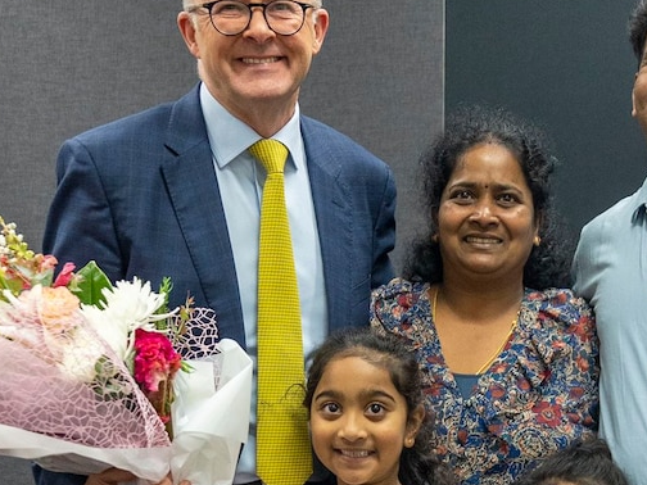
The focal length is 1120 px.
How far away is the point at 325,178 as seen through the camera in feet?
7.69

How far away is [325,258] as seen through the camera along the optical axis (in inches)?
89.6

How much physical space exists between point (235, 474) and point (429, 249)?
629 mm

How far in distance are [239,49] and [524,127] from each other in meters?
0.63

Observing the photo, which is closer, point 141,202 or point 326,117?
point 141,202

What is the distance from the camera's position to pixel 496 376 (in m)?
2.19

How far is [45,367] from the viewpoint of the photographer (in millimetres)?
1703

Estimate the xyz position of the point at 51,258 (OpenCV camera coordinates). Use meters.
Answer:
(-0.43, 0.03, 1.82)

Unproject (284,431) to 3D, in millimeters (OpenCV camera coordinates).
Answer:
(-75, 363, 2158)

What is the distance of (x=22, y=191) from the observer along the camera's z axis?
3.56 m

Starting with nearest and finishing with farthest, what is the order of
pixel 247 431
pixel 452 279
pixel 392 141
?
pixel 247 431 → pixel 452 279 → pixel 392 141

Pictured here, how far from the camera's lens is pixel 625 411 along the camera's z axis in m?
2.17

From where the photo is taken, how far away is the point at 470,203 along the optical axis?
2.31 meters

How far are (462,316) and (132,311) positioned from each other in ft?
2.68

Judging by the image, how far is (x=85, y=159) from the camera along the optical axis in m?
2.16

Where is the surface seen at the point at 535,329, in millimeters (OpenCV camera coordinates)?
(430, 175, 2247)

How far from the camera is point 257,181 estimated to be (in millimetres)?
2280

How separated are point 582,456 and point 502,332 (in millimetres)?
308

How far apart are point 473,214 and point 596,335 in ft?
1.20

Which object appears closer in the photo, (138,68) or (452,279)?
(452,279)

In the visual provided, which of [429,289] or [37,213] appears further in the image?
[37,213]

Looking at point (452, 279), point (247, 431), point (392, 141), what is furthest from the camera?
point (392, 141)

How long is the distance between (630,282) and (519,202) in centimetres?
28
